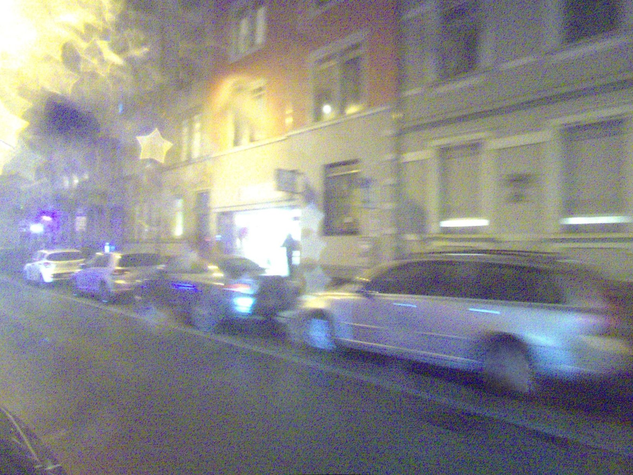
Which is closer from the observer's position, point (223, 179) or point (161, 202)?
point (223, 179)

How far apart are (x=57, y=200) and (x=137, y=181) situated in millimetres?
15858

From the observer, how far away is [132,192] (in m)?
21.7

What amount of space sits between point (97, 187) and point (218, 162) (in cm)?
1397

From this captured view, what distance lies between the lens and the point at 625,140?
6.93 meters

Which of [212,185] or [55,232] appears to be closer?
[212,185]

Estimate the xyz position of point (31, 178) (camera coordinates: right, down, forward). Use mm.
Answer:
(-27011, -5431, 38715)

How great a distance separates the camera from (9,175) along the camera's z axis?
47.2 metres

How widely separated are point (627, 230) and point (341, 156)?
6.94 m

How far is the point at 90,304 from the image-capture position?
11.2 m

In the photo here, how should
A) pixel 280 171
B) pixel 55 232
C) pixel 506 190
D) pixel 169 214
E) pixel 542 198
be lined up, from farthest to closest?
pixel 55 232
pixel 169 214
pixel 280 171
pixel 506 190
pixel 542 198

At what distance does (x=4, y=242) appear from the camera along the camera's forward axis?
46551mm

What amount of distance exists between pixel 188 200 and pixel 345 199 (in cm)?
864

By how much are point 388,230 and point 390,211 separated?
0.48 metres

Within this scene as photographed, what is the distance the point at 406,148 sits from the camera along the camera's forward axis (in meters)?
9.94

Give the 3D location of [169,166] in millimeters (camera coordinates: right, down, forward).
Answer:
(-7031, -3304, 19199)

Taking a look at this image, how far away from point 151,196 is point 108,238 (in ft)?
22.2

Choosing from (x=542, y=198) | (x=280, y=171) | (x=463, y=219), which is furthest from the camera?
(x=280, y=171)

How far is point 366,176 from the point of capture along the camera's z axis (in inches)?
381

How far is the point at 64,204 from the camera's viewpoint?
2813 centimetres

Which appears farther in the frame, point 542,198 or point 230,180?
point 230,180

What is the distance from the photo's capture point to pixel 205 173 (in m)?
16.9

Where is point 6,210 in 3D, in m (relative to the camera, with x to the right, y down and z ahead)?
(-35.85, -3.06, 47.32)
